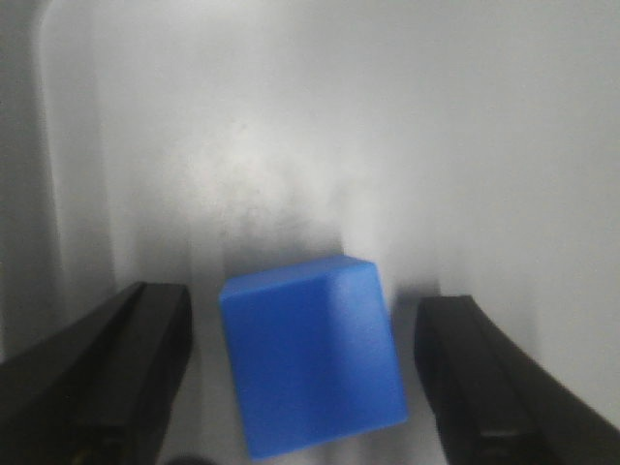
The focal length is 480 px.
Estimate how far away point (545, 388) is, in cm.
8.0
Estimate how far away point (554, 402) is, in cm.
7.6
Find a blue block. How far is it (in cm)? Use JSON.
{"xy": [313, 353], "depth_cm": 10.6}
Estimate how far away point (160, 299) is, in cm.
10.8
